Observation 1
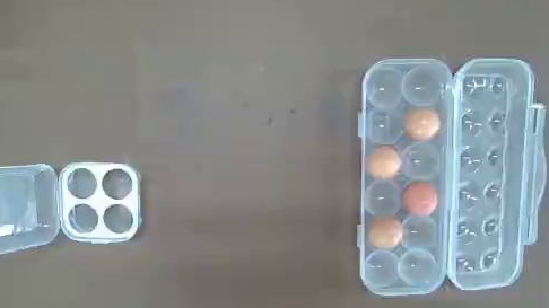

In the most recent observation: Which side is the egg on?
right

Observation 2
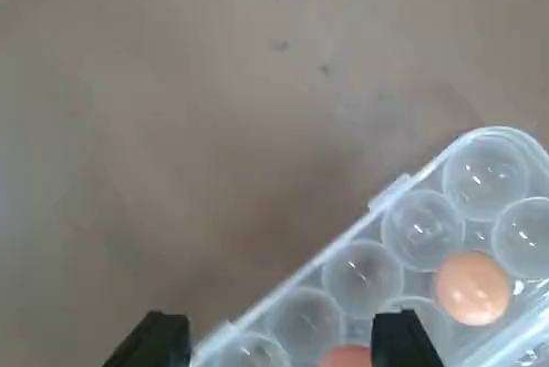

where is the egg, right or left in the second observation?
right

